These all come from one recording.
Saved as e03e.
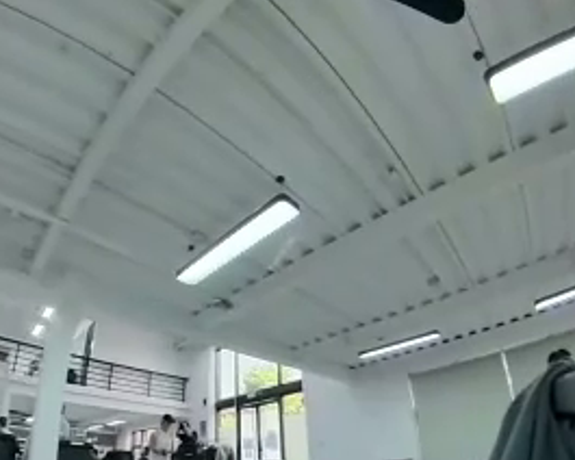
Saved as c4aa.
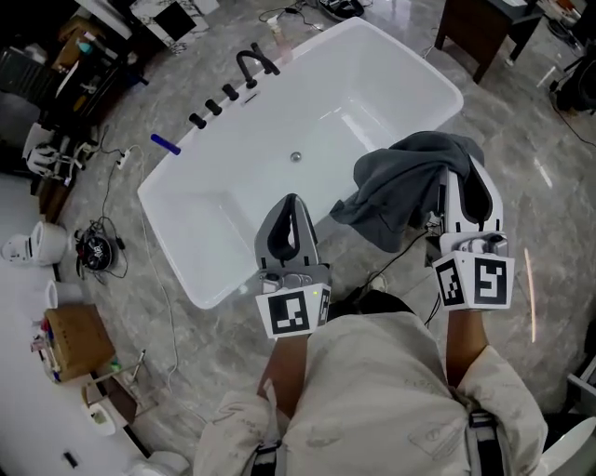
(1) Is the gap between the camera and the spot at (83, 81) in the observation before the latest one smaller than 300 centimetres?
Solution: Yes.
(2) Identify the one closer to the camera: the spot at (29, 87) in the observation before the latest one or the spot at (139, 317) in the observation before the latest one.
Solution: The spot at (29, 87) in the observation before the latest one.
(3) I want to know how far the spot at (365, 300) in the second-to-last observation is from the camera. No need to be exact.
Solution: 397 centimetres.
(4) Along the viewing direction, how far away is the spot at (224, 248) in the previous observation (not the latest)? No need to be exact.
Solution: 242 centimetres.
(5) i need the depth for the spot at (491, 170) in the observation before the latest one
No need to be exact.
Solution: 230 centimetres.
